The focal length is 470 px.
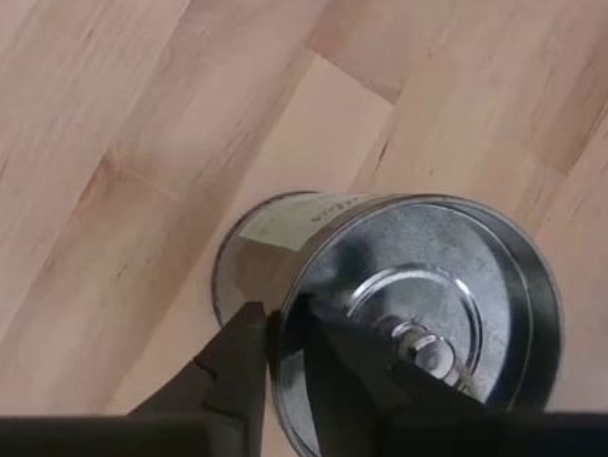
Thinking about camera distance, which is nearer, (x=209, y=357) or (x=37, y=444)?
(x=37, y=444)

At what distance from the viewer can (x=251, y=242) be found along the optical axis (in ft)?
0.533

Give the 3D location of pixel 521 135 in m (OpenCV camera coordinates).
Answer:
(0.098, -0.042, 0.225)

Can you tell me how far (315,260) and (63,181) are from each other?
0.116 m

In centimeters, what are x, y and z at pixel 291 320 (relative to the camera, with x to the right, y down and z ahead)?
(-0.3, 2.1, 10.7)

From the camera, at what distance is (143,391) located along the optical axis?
188mm

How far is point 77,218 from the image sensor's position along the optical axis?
173mm

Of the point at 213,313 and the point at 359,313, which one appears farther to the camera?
the point at 213,313

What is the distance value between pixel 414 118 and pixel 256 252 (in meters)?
0.100

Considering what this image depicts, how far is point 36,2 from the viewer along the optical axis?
0.529 feet

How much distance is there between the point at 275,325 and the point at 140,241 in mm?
98

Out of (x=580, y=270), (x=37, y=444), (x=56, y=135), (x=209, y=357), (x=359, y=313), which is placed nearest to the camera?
(x=37, y=444)

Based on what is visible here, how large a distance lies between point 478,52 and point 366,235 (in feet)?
0.455

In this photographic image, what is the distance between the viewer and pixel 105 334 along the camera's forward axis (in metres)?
0.180

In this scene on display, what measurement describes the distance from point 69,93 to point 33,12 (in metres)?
0.031

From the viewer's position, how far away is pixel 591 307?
246 mm

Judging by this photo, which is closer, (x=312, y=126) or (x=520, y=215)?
(x=312, y=126)

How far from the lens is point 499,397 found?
0.132 m

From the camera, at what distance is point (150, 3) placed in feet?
0.565

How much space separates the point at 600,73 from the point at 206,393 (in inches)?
9.79

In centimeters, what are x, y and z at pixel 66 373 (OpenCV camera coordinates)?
(-9.7, 5.9, 17.7)

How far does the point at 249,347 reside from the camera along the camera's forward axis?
7.8cm

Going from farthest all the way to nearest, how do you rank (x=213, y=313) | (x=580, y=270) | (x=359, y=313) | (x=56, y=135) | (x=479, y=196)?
(x=580, y=270), (x=479, y=196), (x=213, y=313), (x=56, y=135), (x=359, y=313)
